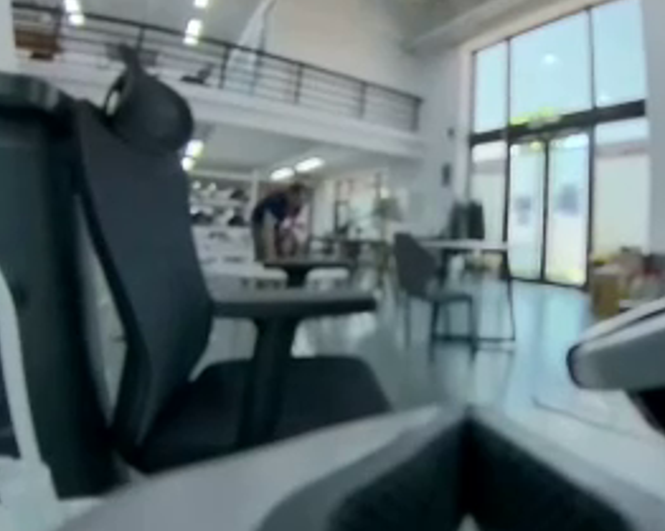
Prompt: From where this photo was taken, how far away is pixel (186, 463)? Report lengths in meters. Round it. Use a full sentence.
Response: The picture puts pixel (186, 463) at a depth of 0.6 meters.

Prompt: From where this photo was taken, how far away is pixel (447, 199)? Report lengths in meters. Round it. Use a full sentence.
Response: The picture puts pixel (447, 199) at a depth of 5.8 meters.

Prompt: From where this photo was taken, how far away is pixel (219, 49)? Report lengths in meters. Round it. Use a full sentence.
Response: The picture puts pixel (219, 49) at a depth of 5.1 meters.

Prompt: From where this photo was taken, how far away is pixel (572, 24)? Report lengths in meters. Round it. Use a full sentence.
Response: The picture puts pixel (572, 24) at a depth of 3.9 meters.

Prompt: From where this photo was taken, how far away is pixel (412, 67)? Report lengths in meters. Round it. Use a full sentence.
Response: The picture puts pixel (412, 67) at a depth of 6.2 meters.

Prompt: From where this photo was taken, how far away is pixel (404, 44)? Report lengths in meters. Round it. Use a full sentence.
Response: The picture puts pixel (404, 44) at a depth of 5.9 meters.

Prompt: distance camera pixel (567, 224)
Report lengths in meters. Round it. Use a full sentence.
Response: The distance from the camera to pixel (567, 224) is 4.2 meters.

